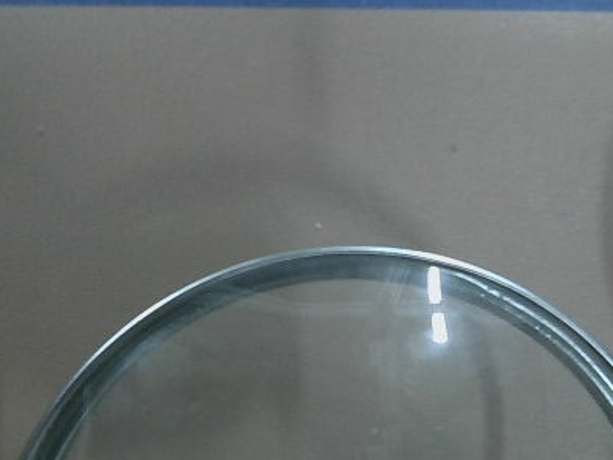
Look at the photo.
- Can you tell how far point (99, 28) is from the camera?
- 242 millimeters
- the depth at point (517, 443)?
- 228 millimeters
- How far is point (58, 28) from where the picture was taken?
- 242 millimeters
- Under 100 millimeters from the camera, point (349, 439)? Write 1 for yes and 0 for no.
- 0
